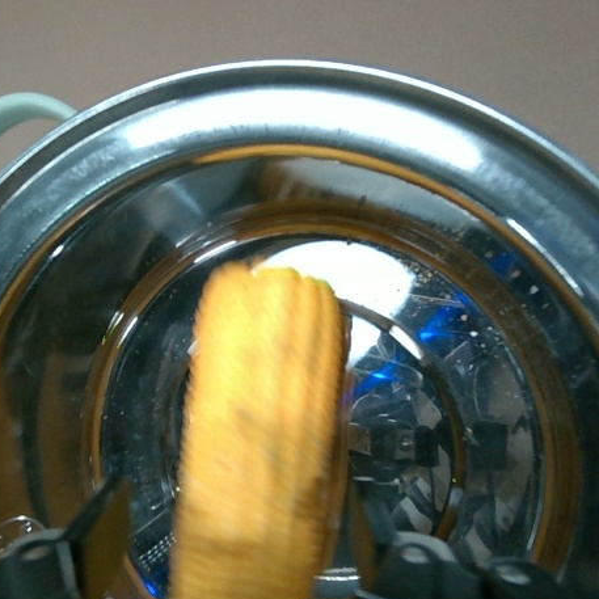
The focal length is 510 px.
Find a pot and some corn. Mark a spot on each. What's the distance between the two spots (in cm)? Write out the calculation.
Pot: pixel (519, 307), depth ≈ 15.2 cm
Corn: pixel (257, 484), depth ≈ 14.9 cm
Offset across the image ≈ 9.4 cm
Depth offset = 15.2 - 14.9 = 0.3 cm
Total distance = sqrt(offset across the image^2 + depth offset^2) = sqrt(9.4^2 + 0.3^2) = 9.4 cm
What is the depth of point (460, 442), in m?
0.197
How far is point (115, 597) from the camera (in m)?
0.206
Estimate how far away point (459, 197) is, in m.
0.128
